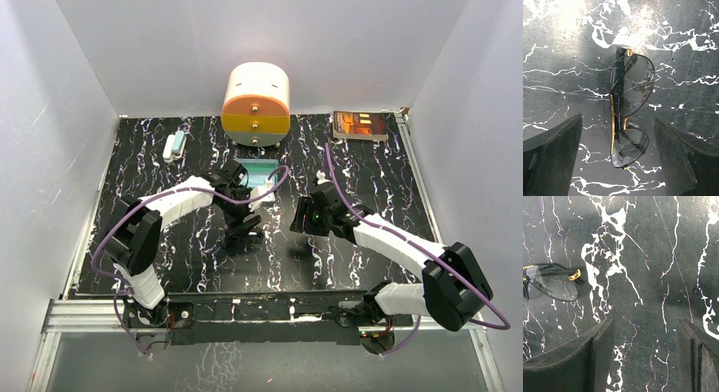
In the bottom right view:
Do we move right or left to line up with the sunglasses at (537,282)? Going by the photo, left.
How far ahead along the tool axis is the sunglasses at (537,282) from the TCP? 10.6cm or so.
